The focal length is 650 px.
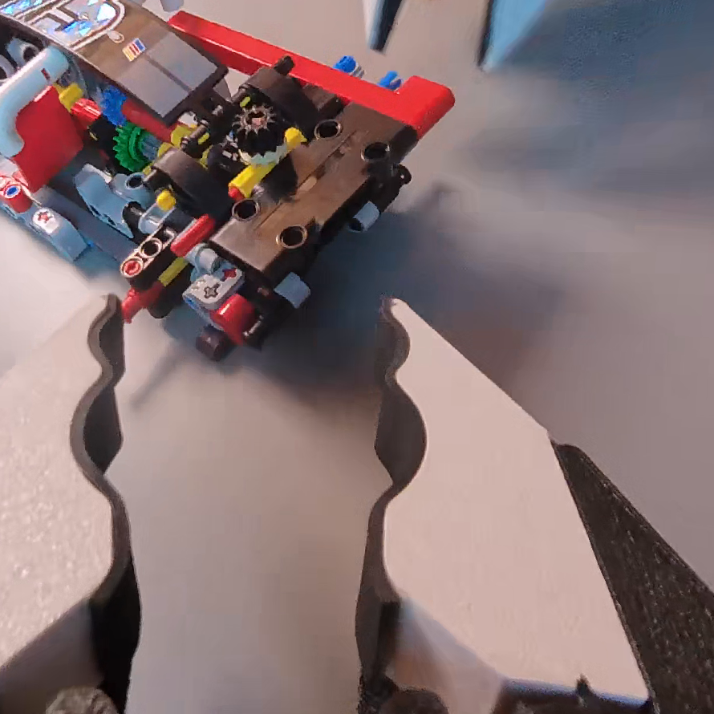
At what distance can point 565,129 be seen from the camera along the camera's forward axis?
0.23 m

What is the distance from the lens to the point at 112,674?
0.14 metres

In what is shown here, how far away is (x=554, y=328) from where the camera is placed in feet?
0.63

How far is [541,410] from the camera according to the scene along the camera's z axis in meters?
0.18

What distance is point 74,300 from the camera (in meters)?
0.21

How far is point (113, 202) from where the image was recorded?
204mm

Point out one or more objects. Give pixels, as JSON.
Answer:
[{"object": "part-built lego car", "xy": [149, 143]}]

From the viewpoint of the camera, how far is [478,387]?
0.355 feet

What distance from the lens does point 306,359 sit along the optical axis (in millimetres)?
195
